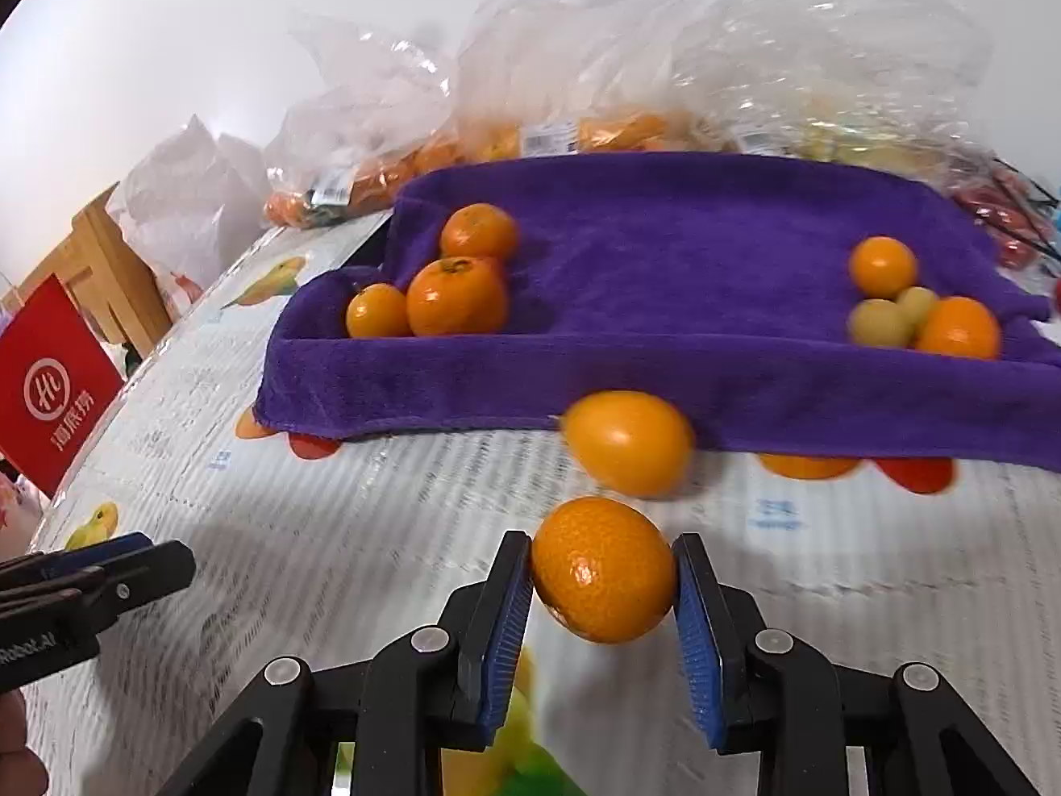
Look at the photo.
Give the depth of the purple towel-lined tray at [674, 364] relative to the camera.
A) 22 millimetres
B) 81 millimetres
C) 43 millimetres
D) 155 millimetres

D

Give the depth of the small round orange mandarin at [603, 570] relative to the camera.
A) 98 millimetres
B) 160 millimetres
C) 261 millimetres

A

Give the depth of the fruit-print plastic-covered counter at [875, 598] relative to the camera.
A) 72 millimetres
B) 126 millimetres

B

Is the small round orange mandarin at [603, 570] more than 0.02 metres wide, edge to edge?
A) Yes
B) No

A

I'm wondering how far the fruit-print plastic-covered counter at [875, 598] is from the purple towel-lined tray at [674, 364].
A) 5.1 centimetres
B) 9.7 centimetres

B

